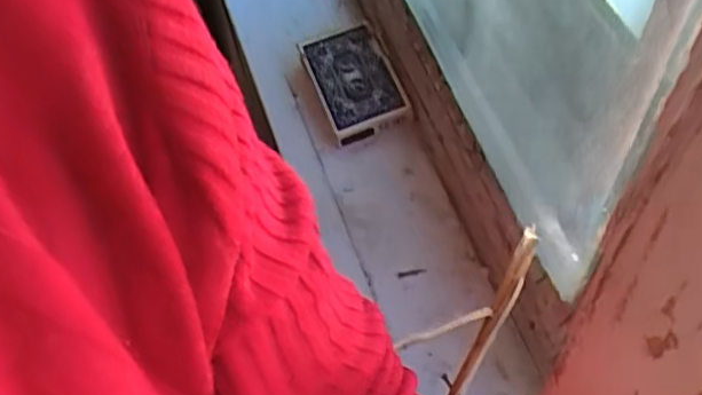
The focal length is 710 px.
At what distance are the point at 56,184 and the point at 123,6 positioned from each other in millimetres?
50

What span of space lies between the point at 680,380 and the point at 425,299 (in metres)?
0.289

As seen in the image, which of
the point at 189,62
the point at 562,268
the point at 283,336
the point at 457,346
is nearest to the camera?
the point at 189,62

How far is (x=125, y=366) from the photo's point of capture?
19.2 centimetres

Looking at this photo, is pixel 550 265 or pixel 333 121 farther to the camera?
pixel 333 121

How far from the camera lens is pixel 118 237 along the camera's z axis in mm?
196

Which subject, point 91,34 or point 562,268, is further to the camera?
point 562,268

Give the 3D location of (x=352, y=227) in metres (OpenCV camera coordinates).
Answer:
(0.001, 0.020, 0.482)

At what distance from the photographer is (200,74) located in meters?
0.201

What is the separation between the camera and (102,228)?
194 mm

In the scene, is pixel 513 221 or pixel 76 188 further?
pixel 513 221

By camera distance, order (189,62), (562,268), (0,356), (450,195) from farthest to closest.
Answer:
(450,195), (562,268), (189,62), (0,356)

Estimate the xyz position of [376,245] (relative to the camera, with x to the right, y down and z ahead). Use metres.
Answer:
(0.017, 0.032, 0.472)

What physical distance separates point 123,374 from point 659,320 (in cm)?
13.7

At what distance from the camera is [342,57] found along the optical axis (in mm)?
515

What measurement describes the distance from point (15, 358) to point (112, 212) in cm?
4.4

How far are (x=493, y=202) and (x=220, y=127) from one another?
9.38 inches

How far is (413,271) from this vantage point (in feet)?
1.515

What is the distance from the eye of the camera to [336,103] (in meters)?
0.505

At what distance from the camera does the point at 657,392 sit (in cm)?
18.1

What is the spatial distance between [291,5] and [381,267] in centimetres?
23.6

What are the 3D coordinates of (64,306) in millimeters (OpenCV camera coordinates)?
(-71, 27, 178)

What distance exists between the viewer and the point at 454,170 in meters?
0.459
